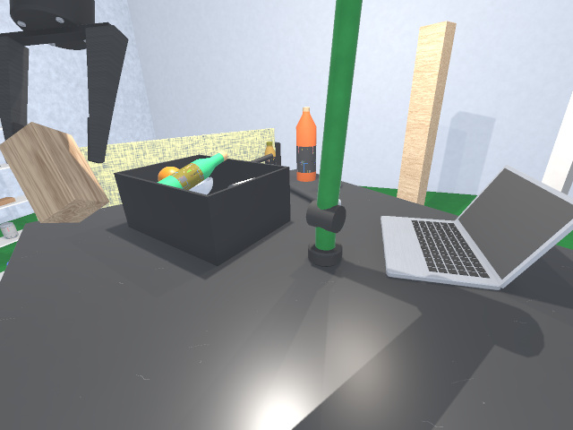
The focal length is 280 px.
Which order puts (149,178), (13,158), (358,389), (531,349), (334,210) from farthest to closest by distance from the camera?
(149,178) > (334,210) > (531,349) > (358,389) > (13,158)

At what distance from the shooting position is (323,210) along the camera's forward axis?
1.937ft

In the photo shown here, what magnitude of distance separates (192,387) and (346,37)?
0.610 meters

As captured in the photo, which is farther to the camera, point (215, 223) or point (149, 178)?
point (149, 178)

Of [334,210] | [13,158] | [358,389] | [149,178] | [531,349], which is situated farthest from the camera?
[149,178]

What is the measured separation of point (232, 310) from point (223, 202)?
0.233 meters

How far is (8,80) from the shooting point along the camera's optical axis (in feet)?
0.760

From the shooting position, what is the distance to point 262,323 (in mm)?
475

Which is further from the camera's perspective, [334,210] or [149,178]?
[149,178]

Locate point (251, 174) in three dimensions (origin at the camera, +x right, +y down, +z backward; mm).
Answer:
(-113, -130, -884)

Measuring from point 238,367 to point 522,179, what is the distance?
0.711m

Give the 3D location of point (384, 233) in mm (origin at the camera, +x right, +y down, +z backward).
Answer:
(262, 49, -743)

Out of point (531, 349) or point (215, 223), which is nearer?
point (531, 349)

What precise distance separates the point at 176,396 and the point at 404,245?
1.834ft

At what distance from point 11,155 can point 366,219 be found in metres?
0.795

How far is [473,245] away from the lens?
667 millimetres

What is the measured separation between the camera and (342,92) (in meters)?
0.522

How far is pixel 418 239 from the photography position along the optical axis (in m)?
0.704

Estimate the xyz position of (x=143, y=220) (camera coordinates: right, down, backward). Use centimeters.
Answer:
(-40.2, 1.6, -78.1)

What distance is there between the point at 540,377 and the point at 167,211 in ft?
2.439

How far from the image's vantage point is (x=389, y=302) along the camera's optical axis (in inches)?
20.28

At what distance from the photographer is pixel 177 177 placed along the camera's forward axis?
2.434 ft

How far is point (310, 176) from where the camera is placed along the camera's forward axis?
124.4cm
